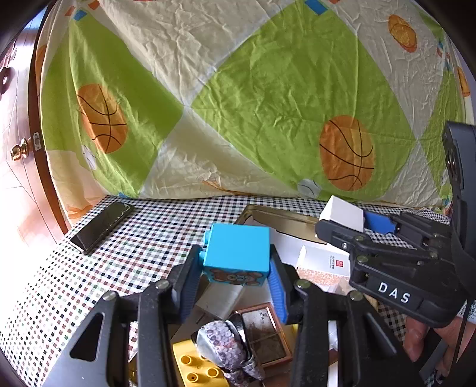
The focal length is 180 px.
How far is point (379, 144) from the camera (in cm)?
28.0
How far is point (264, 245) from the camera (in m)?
0.107
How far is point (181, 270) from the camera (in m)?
0.090
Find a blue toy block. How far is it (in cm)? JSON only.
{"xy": [235, 257], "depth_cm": 10.2}
